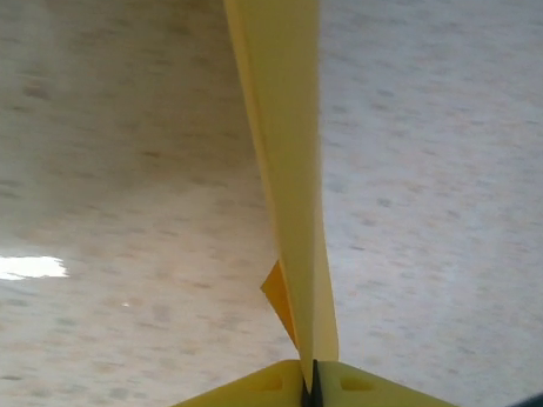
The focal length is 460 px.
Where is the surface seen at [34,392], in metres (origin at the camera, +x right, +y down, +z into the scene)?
(-0.068, 0.054, 0.135)

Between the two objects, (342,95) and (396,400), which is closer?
(396,400)

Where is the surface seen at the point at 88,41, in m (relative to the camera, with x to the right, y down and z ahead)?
(-0.043, -0.038, 0.112)

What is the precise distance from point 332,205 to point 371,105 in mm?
39

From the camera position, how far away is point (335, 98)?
0.155 metres

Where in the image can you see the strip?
(280,102)

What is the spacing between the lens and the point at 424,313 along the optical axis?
0.762ft

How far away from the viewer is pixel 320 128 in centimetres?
15.6

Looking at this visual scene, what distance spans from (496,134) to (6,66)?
0.197 metres

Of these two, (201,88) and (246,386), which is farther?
(201,88)

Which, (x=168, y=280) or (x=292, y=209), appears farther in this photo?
(x=168, y=280)

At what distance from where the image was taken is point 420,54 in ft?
0.552

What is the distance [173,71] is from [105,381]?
0.097 meters

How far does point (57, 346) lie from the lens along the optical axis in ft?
0.438

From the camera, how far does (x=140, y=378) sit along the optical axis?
152 millimetres

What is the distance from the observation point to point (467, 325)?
0.262 meters

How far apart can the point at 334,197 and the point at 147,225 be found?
6.9 cm

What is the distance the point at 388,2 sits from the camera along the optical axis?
153 mm
